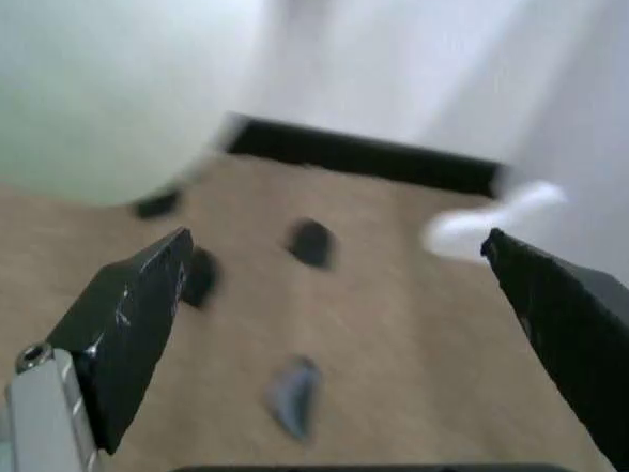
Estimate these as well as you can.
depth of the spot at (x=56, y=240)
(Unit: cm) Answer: 39.8
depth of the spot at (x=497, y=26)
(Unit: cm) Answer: 44.7
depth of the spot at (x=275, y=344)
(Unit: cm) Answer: 38.8
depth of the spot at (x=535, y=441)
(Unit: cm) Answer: 39.8
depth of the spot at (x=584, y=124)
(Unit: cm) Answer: 43.6
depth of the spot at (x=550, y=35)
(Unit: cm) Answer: 45.7
